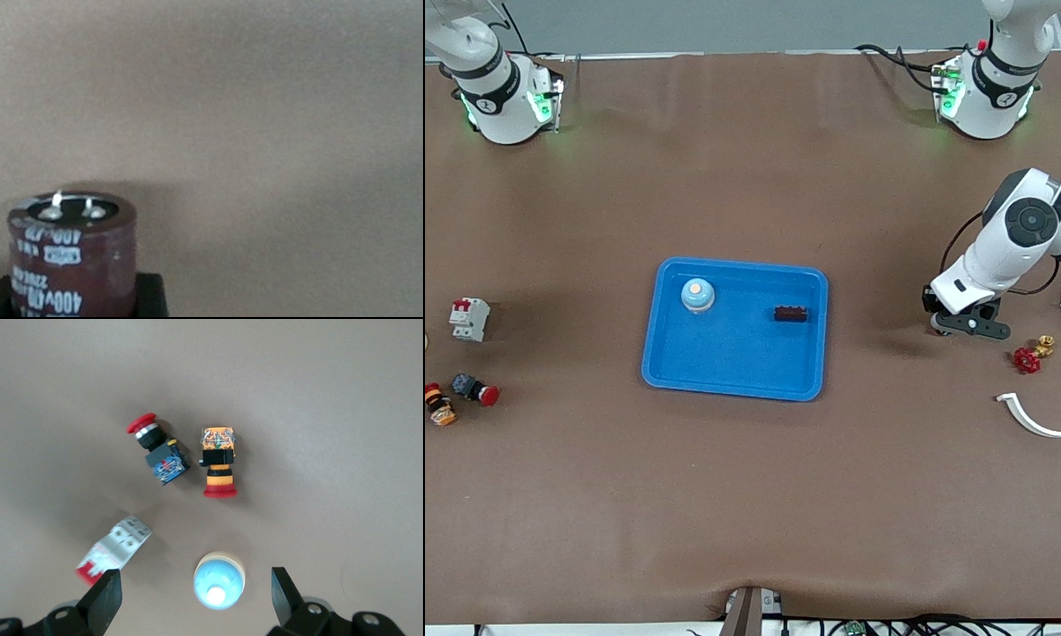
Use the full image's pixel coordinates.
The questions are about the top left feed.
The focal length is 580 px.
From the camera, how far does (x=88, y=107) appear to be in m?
0.156

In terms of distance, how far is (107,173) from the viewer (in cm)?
16.1

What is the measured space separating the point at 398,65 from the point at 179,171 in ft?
0.222

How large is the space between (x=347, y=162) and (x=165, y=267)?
0.059 metres

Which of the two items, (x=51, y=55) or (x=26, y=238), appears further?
(x=51, y=55)

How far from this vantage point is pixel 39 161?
0.157 m

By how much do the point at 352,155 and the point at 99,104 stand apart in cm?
7.3

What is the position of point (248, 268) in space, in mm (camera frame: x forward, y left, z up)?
(173, -10, -31)

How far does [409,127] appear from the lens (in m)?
0.174

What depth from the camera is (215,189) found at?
0.548 ft

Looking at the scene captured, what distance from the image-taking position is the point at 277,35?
16.2cm

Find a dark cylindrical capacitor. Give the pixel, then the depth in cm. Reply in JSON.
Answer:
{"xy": [69, 303], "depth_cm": 12.2}

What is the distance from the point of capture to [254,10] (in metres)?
0.159

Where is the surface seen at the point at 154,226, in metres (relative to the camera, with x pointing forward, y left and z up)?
(0.166, 0.017, -0.019)

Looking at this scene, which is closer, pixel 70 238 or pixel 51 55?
pixel 70 238

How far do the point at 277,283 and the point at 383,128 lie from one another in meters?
0.053

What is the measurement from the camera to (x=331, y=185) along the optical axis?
17.3cm

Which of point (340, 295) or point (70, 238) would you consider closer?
point (70, 238)
